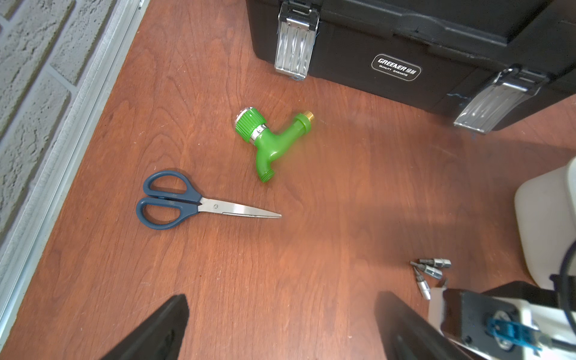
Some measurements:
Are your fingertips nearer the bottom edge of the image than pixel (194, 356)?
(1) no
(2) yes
(1) no
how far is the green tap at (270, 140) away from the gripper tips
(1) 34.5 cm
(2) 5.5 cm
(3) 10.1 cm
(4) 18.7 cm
(4) 18.7 cm
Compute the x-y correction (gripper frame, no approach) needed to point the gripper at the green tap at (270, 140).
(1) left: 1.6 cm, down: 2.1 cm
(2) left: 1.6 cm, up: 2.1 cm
(2) left: 1.6 cm, up: 2.1 cm
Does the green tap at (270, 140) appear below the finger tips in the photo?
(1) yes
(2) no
(2) no
